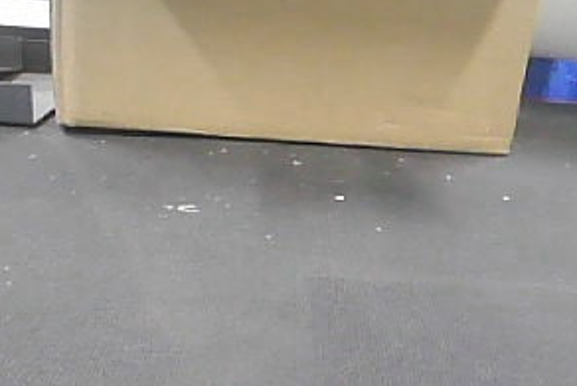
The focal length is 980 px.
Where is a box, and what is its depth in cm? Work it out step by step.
Location: (271, 12)
Edges: (54, 6), (534, 20)
Size in pixels = sqrt((534 - 54)**2 + (20 - 6)**2) = 480 px
True size ~ 43.3 cm
Depth = focal length * true size / size in pixels = 980 * 43.3 / 480 = 88.4 cm
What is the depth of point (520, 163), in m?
0.923
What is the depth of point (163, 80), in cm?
88.2
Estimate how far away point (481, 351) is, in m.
0.516
